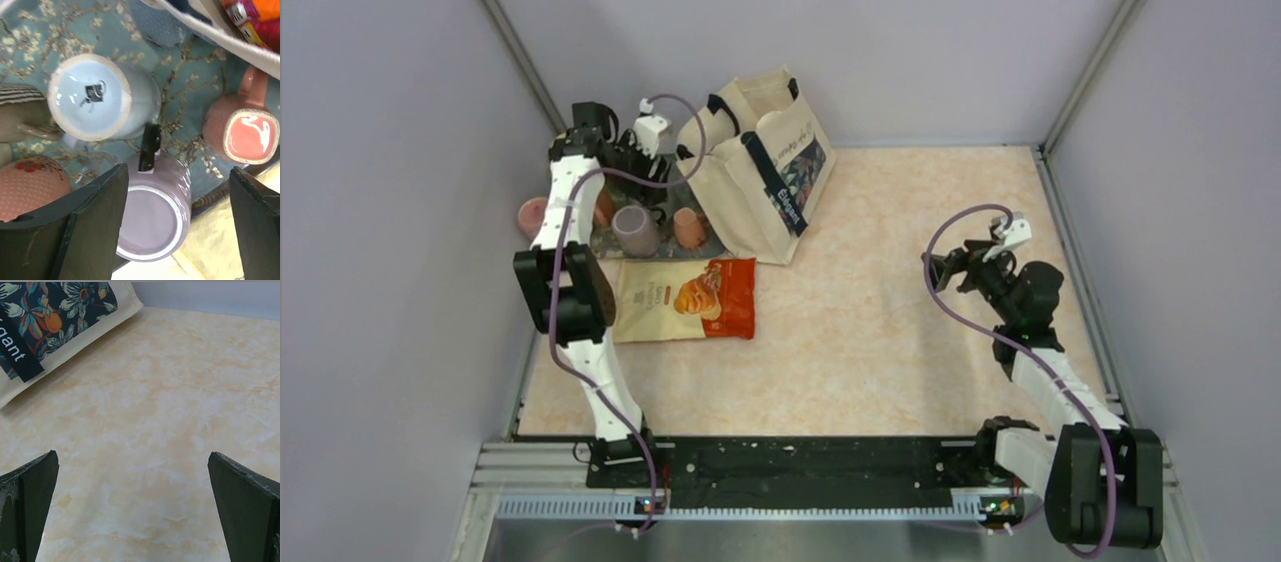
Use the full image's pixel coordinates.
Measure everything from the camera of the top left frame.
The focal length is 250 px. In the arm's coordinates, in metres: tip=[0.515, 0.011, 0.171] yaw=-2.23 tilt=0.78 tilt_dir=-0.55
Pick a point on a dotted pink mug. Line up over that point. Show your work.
Dotted pink mug: at (6, 189)
Spot straight below the gripper: (189, 144)
Gap right in the image ≈ -0.163 m
Gap up in the image ≈ -0.036 m
Image right, in the arm's axes = (cos(yaw), sin(yaw)) = (cos(-2.23), sin(-2.23)) = (-0.612, -0.790)
Image up, in the arm's axes = (-sin(yaw), cos(yaw)) = (0.790, -0.612)
Move = gap right × image right + gap up × image up = -0.163 × (-0.612, -0.790) + (-0.036) × (0.790, -0.612) = (0.071, 0.151) m
New position = tip + move = (0.515, 0.011) + (0.071, 0.151) = (0.586, 0.162) m
Distance to move = √(0.071² + 0.151²) = 0.167 m
Lined up before the move (within 0.02 m)? 0.167 ≥ 0.02, so no
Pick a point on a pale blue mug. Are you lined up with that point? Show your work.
Pale blue mug: at (94, 96)
Spot straight below the gripper: (189, 144)
Gap right in the image ≈ -0.070 m
Gap up in the image ≈ 0.047 m
Image right, in the arm's axes = (cos(yaw), sin(yaw)) = (cos(-2.23), sin(-2.23)) = (-0.612, -0.790)
Image up, in the arm's axes = (-sin(yaw), cos(yaw)) = (0.790, -0.612)
Move = gap right × image right + gap up × image up = -0.070 × (-0.612, -0.790) + 0.047 × (0.790, -0.612) = (0.080, 0.027) m
New position = tip + move = (0.515, 0.011) + (0.080, 0.027) = (0.595, 0.038) m
Distance to move = √(0.080² + 0.027²) = 0.084 m
Lined up (within 0.02 m)? 0.084 ≥ 0.02, so no
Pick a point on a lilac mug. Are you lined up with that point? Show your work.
Lilac mug: at (155, 213)
Spot straight below the gripper: (189, 144)
Gap right in the image ≈ -0.024 m
Gap up in the image ≈ -0.050 m
Image right, in the arm's axes = (cos(yaw), sin(yaw)) = (cos(-2.23), sin(-2.23)) = (-0.612, -0.790)
Image up, in the arm's axes = (-sin(yaw), cos(yaw)) = (0.790, -0.612)
Move = gap right × image right + gap up × image up = -0.024 × (-0.612, -0.790) + (-0.050) × (0.790, -0.612) = (-0.025, 0.050) m
New position = tip + move = (0.515, 0.011) + (-0.025, 0.050) = (0.490, 0.061) m
Distance to move = √((-0.025)² + 0.050²) = 0.056 m
Lined up (within 0.02 m)? 0.056 ≥ 0.02, so no
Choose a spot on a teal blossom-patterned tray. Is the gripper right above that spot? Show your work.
Teal blossom-patterned tray: at (187, 76)
Spot straight below the gripper: (189, 144)
Gap right in the image ≈ -0.002 m
Gap up in the image ≈ 0.077 m
Image right, in the arm's axes = (cos(yaw), sin(yaw)) = (cos(-2.23), sin(-2.23)) = (-0.612, -0.790)
Image up, in the arm's axes = (-sin(yaw), cos(yaw)) = (0.790, -0.612)
Move = gap right × image right + gap up × image up = -0.002 × (-0.612, -0.790) + 0.077 × (0.790, -0.612) = (0.062, -0.046) m
New position = tip + move = (0.515, 0.011) + (0.062, -0.046) = (0.577, -0.035) m
Distance to move = √(0.062² + (-0.046)²) = 0.077 m
Lined up (within 0.02 m)? 0.077 ≥ 0.02, so no
